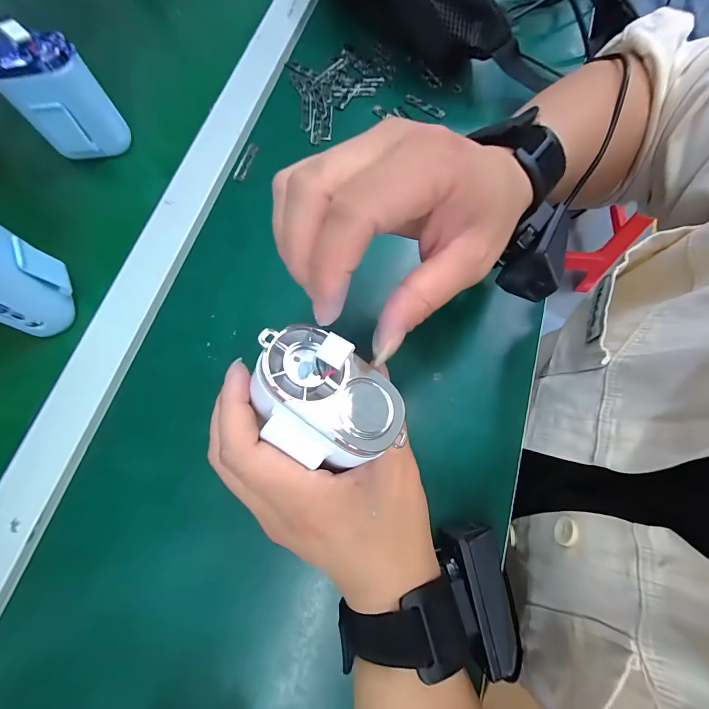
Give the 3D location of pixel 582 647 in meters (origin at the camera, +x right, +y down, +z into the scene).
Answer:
(0.107, 0.138, 0.165)

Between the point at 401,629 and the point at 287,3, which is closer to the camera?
the point at 401,629

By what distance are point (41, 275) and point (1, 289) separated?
0.030m

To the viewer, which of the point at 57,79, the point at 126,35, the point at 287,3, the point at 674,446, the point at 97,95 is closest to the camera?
the point at 674,446

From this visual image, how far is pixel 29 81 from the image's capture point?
10.39 inches

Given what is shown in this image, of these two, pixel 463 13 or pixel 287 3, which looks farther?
pixel 287 3

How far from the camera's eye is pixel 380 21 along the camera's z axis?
0.355 metres

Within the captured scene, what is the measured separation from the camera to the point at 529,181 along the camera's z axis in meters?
0.177

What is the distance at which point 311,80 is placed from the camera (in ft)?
1.172

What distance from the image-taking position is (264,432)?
0.483 ft

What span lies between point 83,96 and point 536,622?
1.645ft

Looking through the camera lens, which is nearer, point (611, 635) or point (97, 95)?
point (611, 635)

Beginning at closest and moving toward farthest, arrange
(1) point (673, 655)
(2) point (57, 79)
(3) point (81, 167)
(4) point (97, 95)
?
(1) point (673, 655) < (2) point (57, 79) < (4) point (97, 95) < (3) point (81, 167)

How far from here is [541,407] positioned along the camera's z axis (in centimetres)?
23.9

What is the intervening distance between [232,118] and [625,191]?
0.350 meters

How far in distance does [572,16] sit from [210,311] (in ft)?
1.605

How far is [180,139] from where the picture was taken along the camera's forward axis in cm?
71.0

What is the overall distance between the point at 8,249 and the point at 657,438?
40.5 cm

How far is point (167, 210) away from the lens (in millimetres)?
309

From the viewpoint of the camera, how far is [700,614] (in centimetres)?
14.2

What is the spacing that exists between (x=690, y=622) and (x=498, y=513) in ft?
0.322

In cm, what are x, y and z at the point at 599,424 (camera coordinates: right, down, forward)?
(13.7, 3.9, 19.6)

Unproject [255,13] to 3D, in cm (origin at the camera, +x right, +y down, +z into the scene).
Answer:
(-14.1, -48.7, 50.1)
